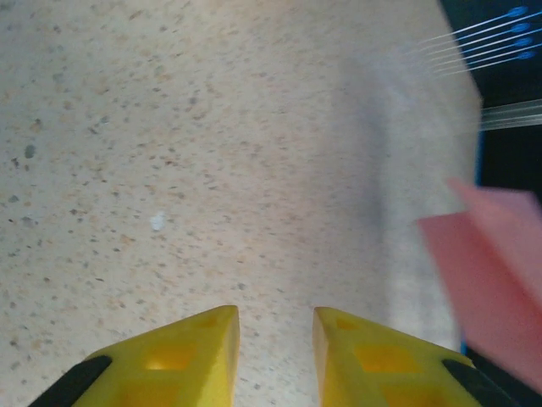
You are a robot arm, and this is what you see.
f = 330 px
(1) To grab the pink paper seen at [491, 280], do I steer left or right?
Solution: right
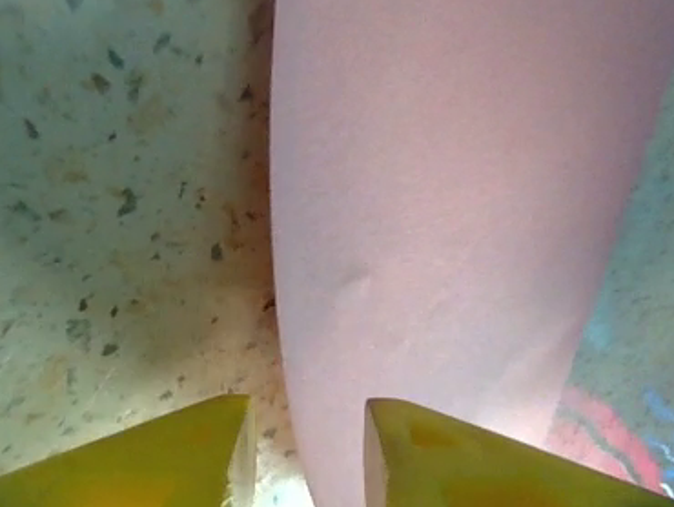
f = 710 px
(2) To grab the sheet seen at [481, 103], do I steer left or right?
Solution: right
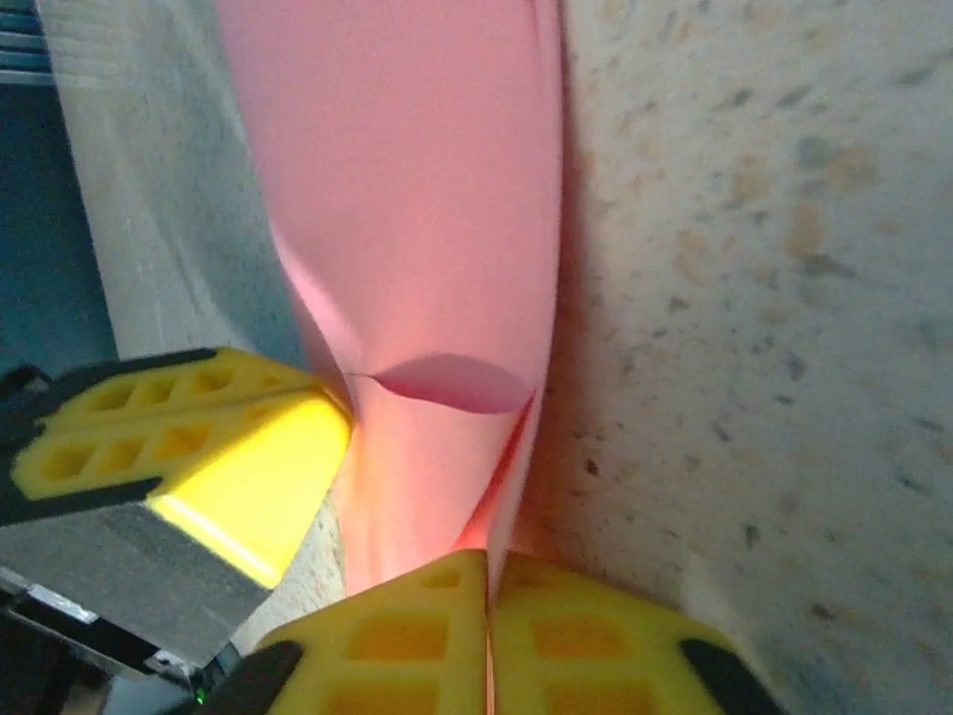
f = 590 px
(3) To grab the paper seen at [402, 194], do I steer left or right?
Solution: left
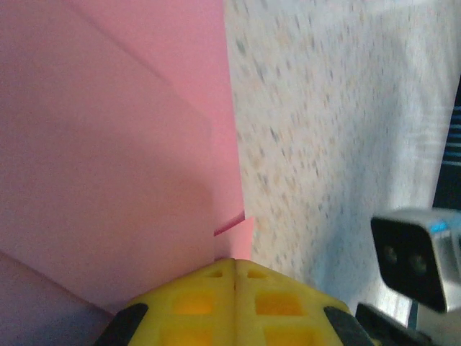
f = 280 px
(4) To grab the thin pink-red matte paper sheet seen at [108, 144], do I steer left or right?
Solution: left
